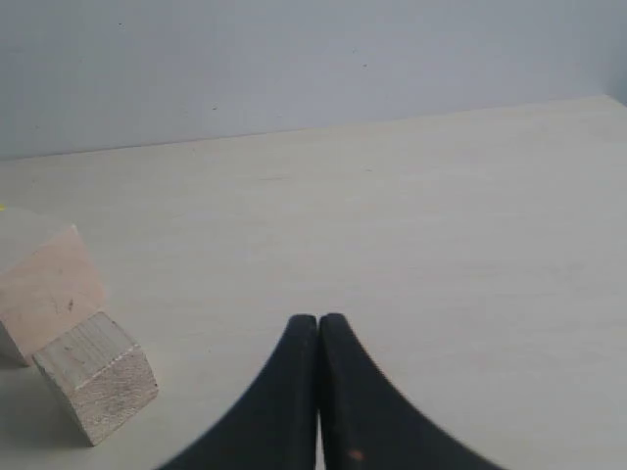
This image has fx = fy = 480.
jaw alignment to the small cube seen at (96,371)	Left by 13.0 centimetres and down by 11.7 centimetres.
end effector to the small cube seen at (96,371) axial	14.4 centimetres.
